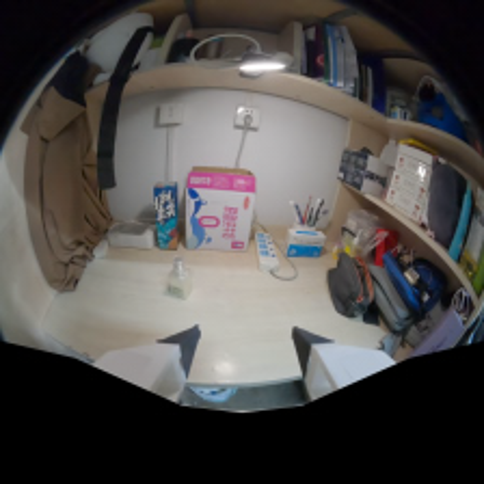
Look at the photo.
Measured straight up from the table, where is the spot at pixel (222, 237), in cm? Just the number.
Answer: 6.1
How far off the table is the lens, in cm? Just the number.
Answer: 38.5
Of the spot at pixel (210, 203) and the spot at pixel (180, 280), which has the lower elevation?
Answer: spot at pixel (180, 280)
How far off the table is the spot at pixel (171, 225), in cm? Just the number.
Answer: 9.7
